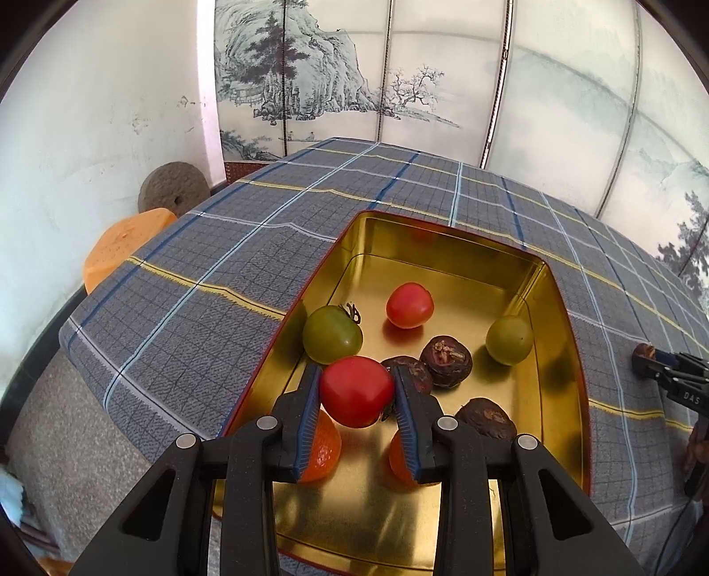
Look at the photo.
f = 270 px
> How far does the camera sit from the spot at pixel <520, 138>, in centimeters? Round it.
That's 66 centimeters.
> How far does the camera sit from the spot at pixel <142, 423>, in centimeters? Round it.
That's 13 centimeters.
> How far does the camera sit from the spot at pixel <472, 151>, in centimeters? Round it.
That's 79 centimeters.
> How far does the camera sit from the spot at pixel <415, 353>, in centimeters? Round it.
That's 19 centimeters.
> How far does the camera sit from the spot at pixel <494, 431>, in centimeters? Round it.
That's 12 centimeters.
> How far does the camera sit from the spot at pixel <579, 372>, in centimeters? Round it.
That's 12 centimeters.
